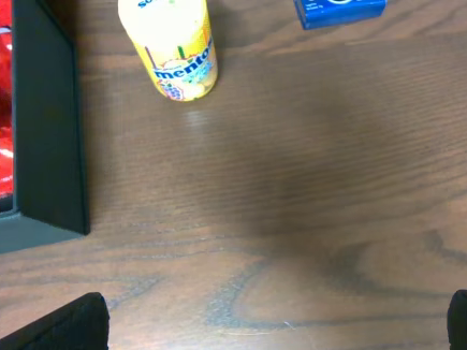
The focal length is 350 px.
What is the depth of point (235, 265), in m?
0.261
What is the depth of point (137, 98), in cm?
29.9
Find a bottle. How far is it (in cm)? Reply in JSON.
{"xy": [166, 27], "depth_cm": 21.8}
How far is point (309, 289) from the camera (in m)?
0.258
